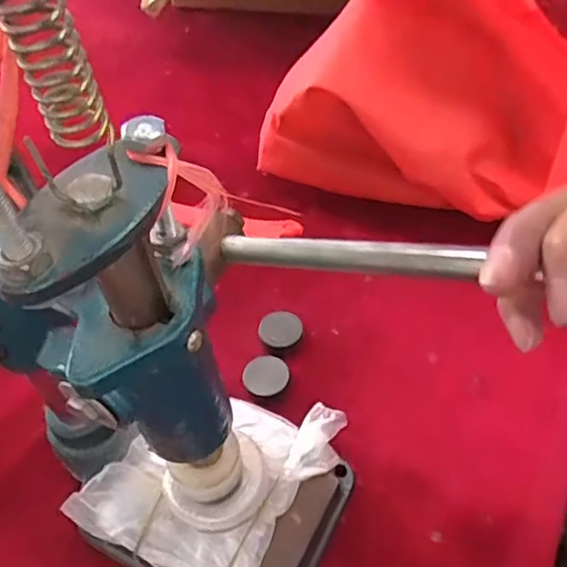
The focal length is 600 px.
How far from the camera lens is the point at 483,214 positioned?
49.2 centimetres

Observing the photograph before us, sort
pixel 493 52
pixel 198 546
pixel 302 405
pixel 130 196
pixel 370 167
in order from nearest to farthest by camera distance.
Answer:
pixel 130 196 < pixel 198 546 < pixel 302 405 < pixel 493 52 < pixel 370 167

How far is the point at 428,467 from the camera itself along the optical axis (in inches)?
15.04

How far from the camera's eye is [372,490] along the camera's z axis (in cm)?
38.2

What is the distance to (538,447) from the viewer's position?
36.4 cm

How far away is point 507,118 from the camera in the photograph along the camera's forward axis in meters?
0.48

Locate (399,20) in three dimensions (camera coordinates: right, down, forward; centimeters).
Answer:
(9.3, -21.1, 48.4)

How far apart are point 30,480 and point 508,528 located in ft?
0.97

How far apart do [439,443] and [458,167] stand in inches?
8.87

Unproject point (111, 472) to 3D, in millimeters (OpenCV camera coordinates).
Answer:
(-102, 112, 356)

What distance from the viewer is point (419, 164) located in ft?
1.59

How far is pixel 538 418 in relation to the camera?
0.37 m

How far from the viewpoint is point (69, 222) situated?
18.0 cm

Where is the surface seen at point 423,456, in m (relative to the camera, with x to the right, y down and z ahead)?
(0.090, 0.111, 0.386)

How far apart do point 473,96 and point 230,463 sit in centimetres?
34.5

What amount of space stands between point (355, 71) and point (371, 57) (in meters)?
0.02

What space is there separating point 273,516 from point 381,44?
0.37 meters

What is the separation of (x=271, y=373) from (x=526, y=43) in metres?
0.31

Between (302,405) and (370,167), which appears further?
(370,167)

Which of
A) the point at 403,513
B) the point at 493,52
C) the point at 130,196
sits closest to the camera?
the point at 130,196

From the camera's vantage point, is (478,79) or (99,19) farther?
(99,19)

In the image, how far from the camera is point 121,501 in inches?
13.88
